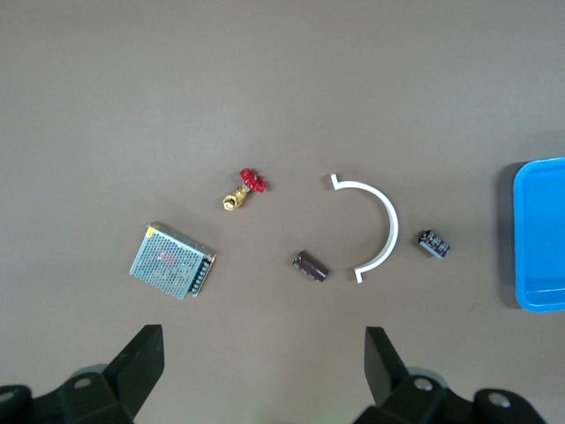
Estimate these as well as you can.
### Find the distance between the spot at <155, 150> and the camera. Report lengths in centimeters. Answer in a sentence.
The depth of the spot at <155, 150> is 61.4 cm.

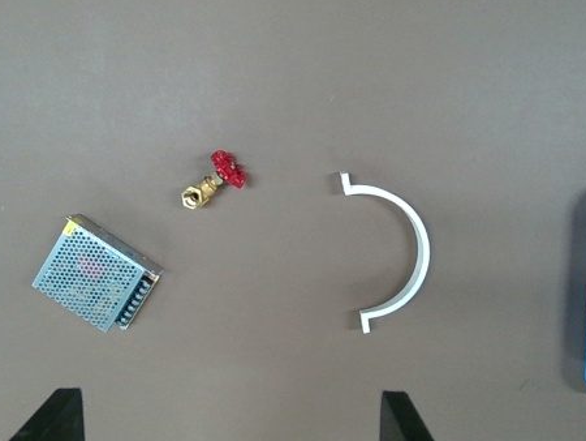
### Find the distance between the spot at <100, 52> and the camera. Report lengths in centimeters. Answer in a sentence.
The depth of the spot at <100, 52> is 59.8 cm.

